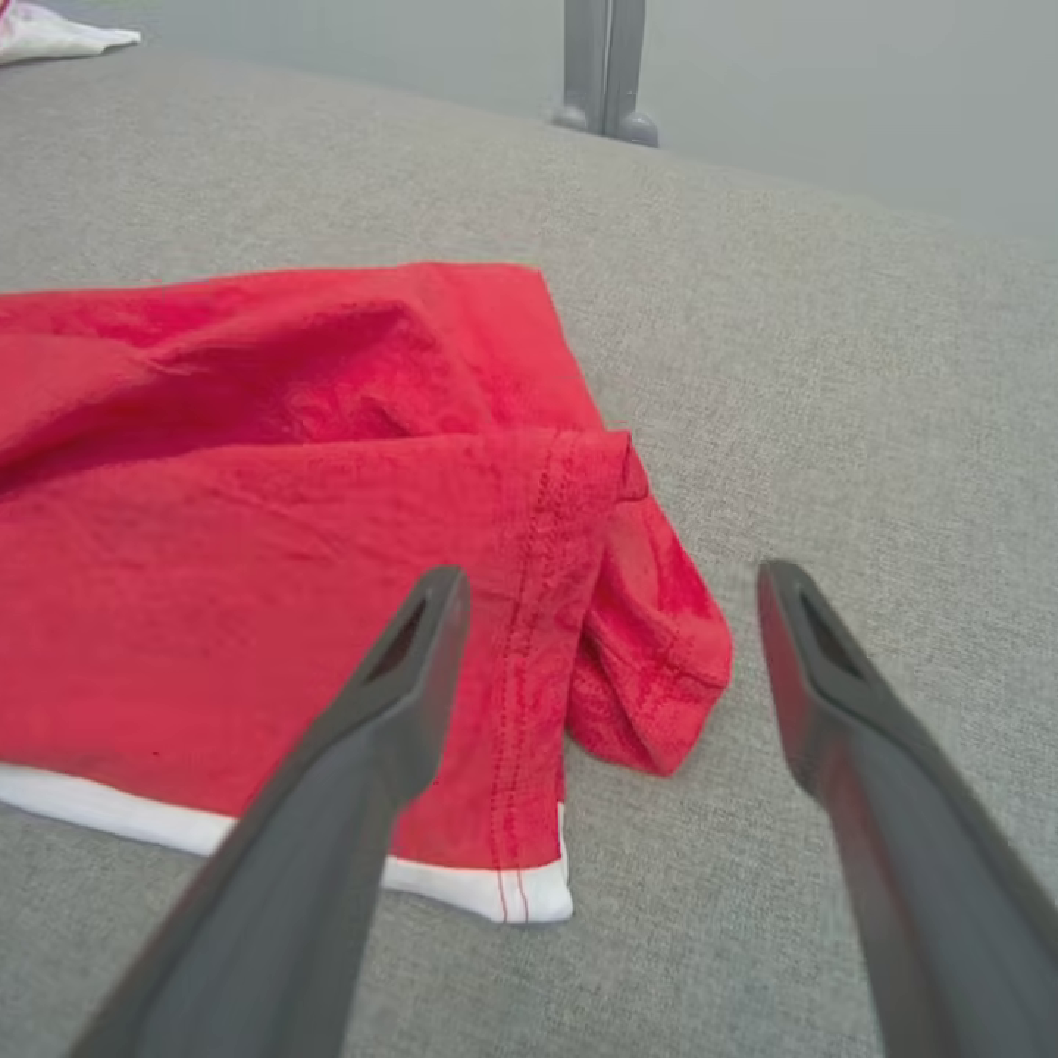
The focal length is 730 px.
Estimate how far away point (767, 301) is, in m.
0.322
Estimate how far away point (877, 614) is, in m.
0.232
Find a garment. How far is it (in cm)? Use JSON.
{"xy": [159, 513], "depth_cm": 19.4}
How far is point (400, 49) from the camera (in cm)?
72.4
